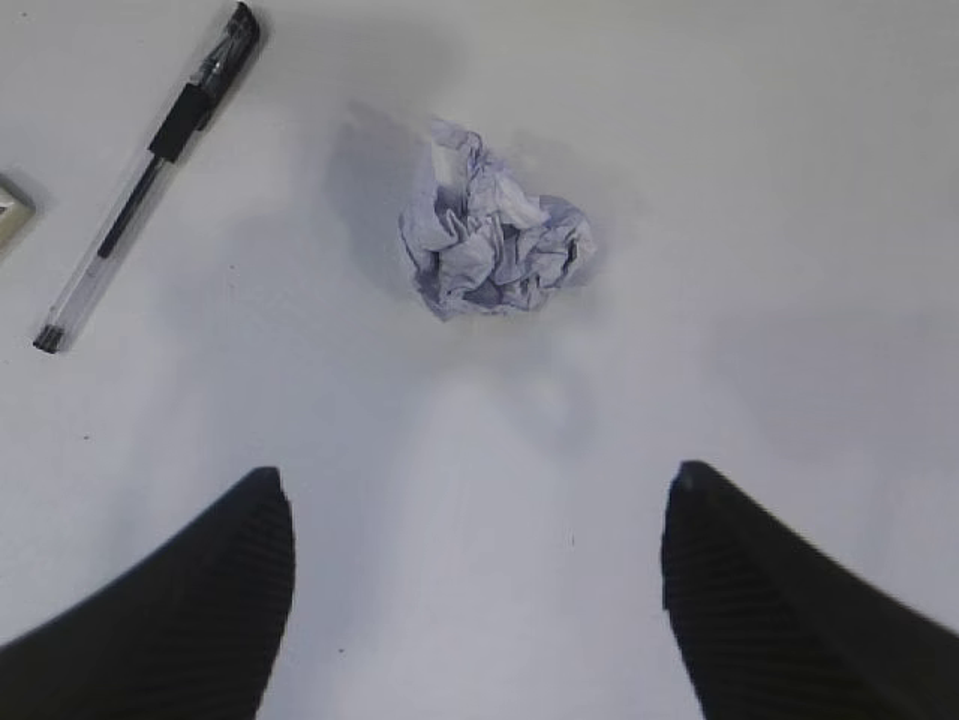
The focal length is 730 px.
How far would the fingers have to move in a straight line to touch the pen? Reply in plain English.
Answer:
Estimated at 227 mm.
